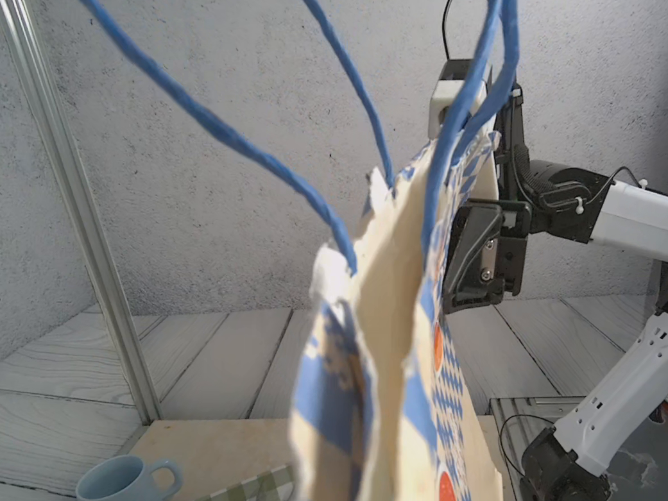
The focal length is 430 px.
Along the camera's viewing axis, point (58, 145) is 0.761 meters out.
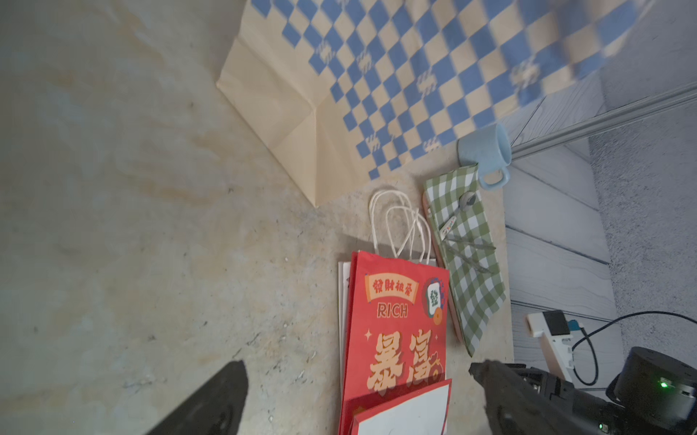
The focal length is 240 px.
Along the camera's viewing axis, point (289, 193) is 0.272 meters out.
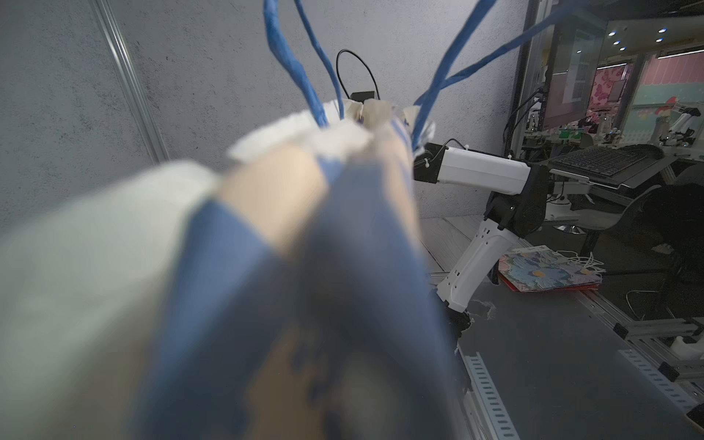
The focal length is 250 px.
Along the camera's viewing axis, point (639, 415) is 0.469 meters out.
